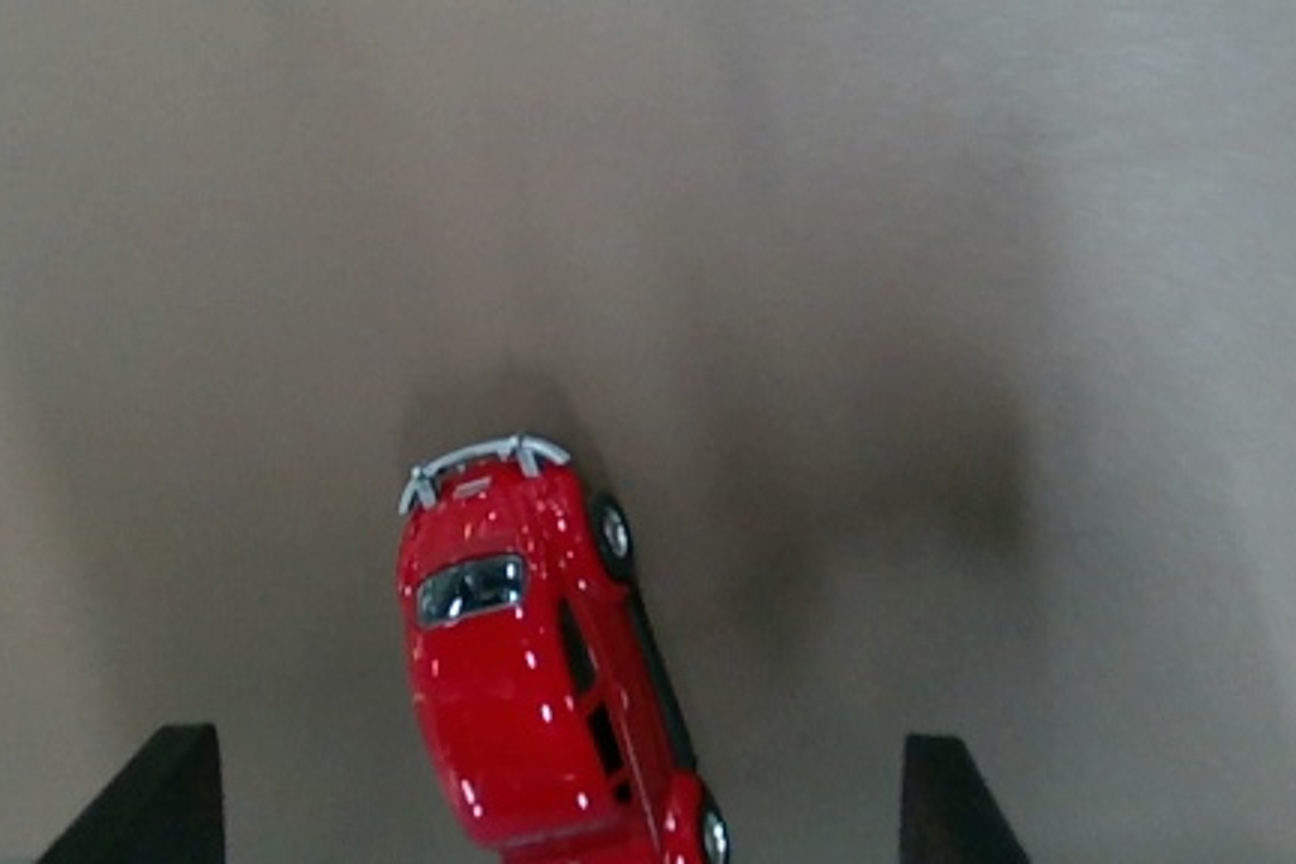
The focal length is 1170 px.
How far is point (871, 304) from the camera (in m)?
0.223
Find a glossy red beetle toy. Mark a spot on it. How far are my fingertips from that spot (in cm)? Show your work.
Where the fingertips would meet: pixel (573, 763), depth ≈ 16.4 cm
Glossy red beetle toy: pixel (556, 703), depth ≈ 20.8 cm
Forward = object depth − fingertip depth = 20.8 − 16.4 = 4.4 cm
Right of the fingertips ≈ -0.6 cm
Down from the fingertips ≈ 0.5 cm
Straight-line distance = √(forward² + right² + down²) = √(4.4² + (-0.6)² + 0.5²) = 4.5 cm
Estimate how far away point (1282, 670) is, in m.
0.213
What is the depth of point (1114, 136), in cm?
20.8
